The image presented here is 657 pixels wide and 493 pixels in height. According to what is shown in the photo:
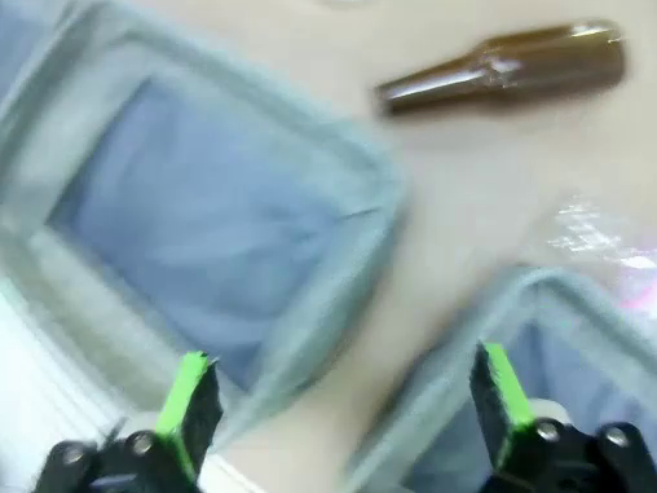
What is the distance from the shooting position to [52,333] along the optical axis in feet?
0.866

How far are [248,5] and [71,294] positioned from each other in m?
0.283

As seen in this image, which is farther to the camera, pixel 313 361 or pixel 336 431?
pixel 336 431

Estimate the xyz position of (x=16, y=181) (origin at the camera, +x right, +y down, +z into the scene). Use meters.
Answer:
(-0.272, -0.055, 0.343)

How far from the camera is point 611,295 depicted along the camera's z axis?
31.1 centimetres

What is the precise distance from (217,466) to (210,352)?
10.2 centimetres

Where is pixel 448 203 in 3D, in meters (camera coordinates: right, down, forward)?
(0.088, -0.031, 0.335)

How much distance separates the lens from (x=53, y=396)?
0.513 metres

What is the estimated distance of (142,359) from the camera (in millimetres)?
328

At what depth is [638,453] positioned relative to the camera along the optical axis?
3.10 inches

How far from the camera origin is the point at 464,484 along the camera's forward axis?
0.314 m

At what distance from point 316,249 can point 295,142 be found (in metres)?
0.079

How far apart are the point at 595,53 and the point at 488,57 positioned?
84mm

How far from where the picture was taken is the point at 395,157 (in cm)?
34.3

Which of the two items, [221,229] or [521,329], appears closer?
[521,329]

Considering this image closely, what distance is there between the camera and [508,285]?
245 mm

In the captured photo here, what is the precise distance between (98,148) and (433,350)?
0.324 m

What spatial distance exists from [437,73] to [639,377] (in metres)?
0.273

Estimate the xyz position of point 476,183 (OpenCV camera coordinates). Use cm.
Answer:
(10.9, -4.6, 33.3)

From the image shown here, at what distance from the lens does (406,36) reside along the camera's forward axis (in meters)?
0.346

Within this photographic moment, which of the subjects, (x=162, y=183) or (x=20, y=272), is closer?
(x=20, y=272)
